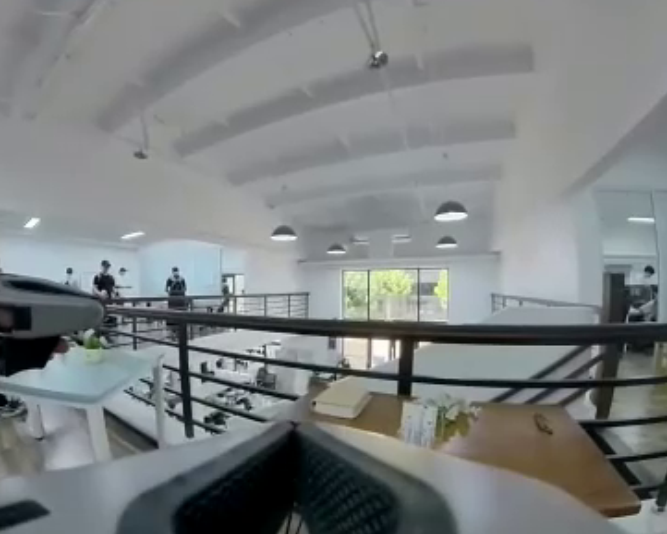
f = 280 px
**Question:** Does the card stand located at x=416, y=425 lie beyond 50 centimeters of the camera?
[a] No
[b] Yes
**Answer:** b

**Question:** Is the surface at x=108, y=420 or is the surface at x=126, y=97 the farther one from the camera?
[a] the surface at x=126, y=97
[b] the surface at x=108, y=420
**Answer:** a

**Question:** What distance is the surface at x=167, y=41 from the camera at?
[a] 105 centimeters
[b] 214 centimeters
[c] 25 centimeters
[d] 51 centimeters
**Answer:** b

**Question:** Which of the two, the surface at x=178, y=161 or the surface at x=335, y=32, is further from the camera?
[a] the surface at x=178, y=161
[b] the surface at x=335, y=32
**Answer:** a

